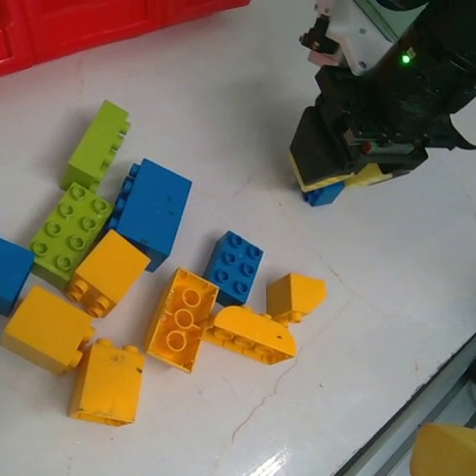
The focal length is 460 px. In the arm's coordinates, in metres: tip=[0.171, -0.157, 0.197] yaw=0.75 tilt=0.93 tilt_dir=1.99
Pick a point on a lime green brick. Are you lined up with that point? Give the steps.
Lime green brick: pixel (63, 242)
Where the gripper would land if it went straight down: (46, 469)
Gap right in the picture ≈ -0.007 m (as if seen from straight overhead; perspective puts the point's pixel right of the landing spot)
Gap up in the picture ≈ 0.129 m
Picture right, in the arm's axes = (cos(yaw), sin(yaw)) = (cos(0.75), sin(0.75)) = (0.732, 0.682)
Picture up, in the arm's axes = (-sin(yaw), cos(yaw)) = (-0.682, 0.732)
Move = gap right · picture right + gap up · picture up = -0.007 · (0.732, 0.682) + 0.129 · (-0.682, 0.732) = (-0.093, 0.090) m
Goal = tip + move = (0.171, -0.157) + (-0.093, 0.090) = (0.078, -0.067) m
Length of the move = √((-0.093)² + 0.090²) = 0.129 m
Lined up (within 0.02 m)? 0.129 ≥ 0.02, so no
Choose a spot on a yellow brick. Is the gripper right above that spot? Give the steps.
Yellow brick: pixel (48, 331)
Where the gripper would land if it went straight down: (46, 469)
Gap right in the picture ≈ -0.012 m
Gap up in the picture ≈ 0.068 m
Picture right, in the arm's axes = (cos(yaw), sin(yaw)) = (cos(0.75), sin(0.75)) = (0.732, 0.682)
Picture up, in the arm's axes = (-sin(yaw), cos(yaw)) = (-0.682, 0.732)
Move = gap right · picture right + gap up · picture up = -0.012 · (0.732, 0.682) + 0.068 · (-0.682, 0.732) = (-0.055, 0.042) m
Goal = tip + move = (0.171, -0.157) + (-0.055, 0.042) = (0.116, -0.115) m
Length of the move = √((-0.055)² + 0.042²) = 0.069 m
Lined up (within 0.02 m)? 0.069 ≥ 0.02, so no
